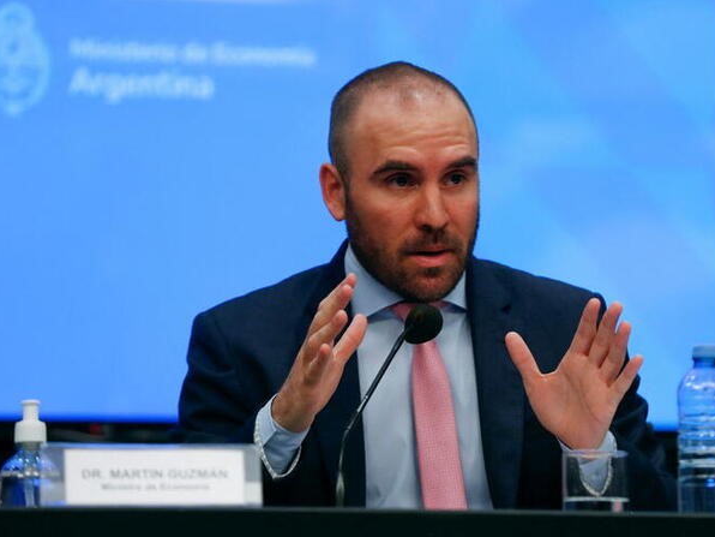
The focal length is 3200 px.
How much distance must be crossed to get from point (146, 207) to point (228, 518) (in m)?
4.09

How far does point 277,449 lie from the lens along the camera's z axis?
5.35 m

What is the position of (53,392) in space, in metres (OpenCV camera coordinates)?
(-0.71, 0.29, 7.45)

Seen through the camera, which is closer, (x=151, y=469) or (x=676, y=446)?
(x=151, y=469)

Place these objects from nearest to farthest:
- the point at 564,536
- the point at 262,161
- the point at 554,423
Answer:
the point at 564,536
the point at 554,423
the point at 262,161

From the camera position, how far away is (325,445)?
5.85 m

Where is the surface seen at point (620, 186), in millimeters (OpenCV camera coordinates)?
(646, -200, 7837)

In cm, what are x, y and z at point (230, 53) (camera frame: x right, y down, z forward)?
(-30, -51, 756)

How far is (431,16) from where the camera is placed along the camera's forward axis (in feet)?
25.4

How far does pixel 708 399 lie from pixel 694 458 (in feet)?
1.60

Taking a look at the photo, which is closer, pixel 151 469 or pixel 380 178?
pixel 151 469

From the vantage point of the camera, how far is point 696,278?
7898mm

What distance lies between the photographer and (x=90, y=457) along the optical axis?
3865mm

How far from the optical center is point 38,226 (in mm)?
7484

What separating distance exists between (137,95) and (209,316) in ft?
4.40

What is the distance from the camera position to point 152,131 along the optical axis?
755 centimetres

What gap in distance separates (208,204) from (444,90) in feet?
4.67

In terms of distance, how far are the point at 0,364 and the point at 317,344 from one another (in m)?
2.46

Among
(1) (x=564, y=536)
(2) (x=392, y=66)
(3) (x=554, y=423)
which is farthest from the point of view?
(2) (x=392, y=66)

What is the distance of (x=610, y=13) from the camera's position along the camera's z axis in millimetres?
7907

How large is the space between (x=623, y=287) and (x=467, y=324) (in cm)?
164

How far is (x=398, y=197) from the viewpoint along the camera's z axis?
6.16 m

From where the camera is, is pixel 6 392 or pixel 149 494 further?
pixel 6 392
